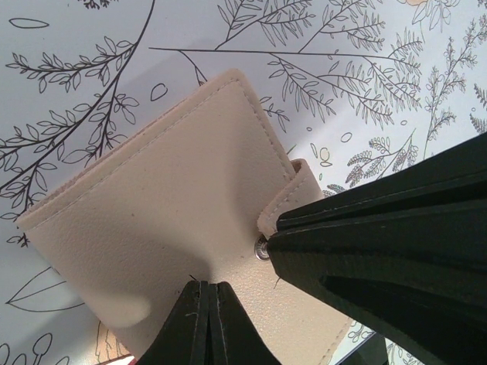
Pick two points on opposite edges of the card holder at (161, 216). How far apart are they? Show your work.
Actual size ≈ 8.0 cm
Edge pixels: (113, 332), (318, 185)
Apparent size = √((318 − 113)² + (332 − 185)²) = 252 px
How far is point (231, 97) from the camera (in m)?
0.099
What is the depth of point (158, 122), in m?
0.088
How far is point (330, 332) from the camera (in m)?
0.122
